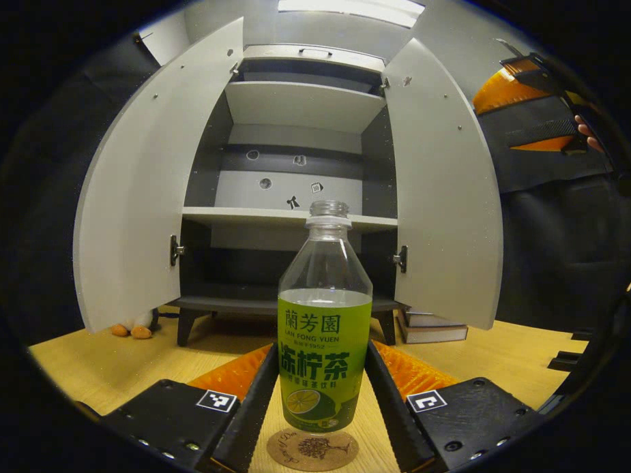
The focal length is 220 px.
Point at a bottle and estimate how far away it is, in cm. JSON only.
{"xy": [326, 287], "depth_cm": 11.4}
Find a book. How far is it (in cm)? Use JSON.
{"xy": [444, 332], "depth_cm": 42.3}
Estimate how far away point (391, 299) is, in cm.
43.2
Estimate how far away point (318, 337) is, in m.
0.106
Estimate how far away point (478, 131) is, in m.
0.205
